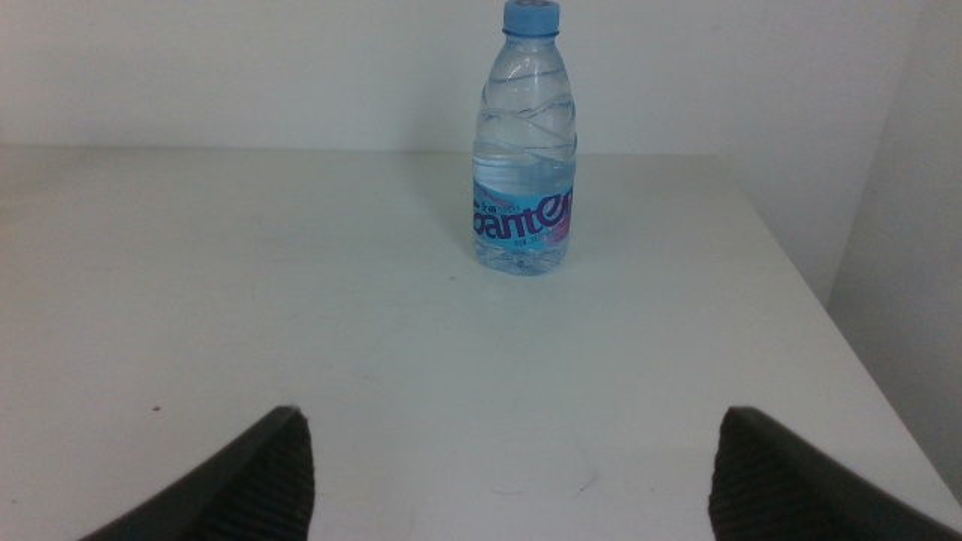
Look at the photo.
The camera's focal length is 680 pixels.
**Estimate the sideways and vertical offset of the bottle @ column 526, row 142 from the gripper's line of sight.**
Correction is 1.9 cm right and 0.2 cm up.

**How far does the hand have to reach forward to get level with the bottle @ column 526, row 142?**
That'd be 30.9 cm.

